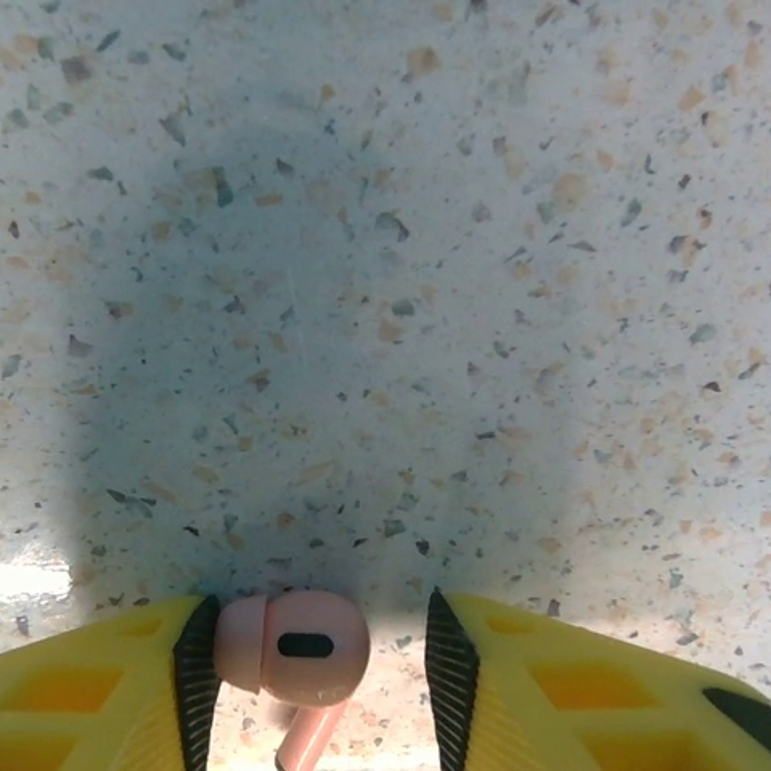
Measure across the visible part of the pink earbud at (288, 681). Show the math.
Actual size ≈ 1.8 cm
Opposite edges: (227, 681), (358, 681)
Size in the image = 358 − 227 = 131 px
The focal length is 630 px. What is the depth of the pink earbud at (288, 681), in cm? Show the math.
Distance = focal length × actual size / size in the image = 630 × 1.8 / 131 = 8.7 cm
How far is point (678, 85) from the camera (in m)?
0.077
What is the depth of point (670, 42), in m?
0.076
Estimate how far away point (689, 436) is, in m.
0.091
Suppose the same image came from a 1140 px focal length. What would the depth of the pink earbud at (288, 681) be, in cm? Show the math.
Distance = focal length × actual size / size in the image = 1140 × 1.8 / 131 = 15.7 cm
